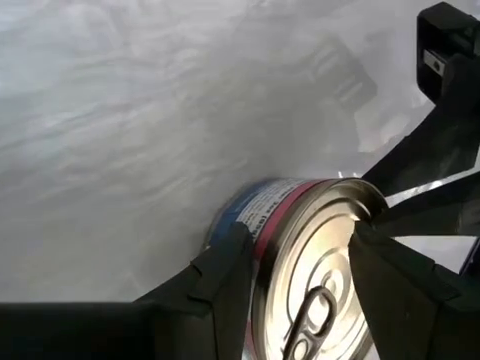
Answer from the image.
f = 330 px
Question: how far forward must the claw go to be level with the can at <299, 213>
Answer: 0.5 cm

